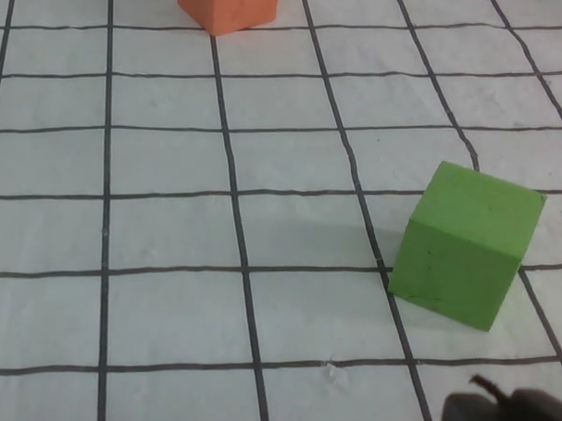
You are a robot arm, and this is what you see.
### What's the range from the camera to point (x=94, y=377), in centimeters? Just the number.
25.1

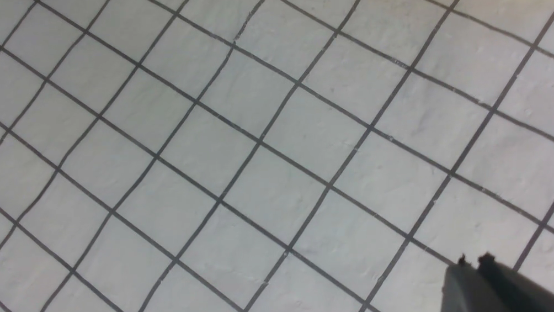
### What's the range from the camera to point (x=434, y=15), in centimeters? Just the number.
29.4

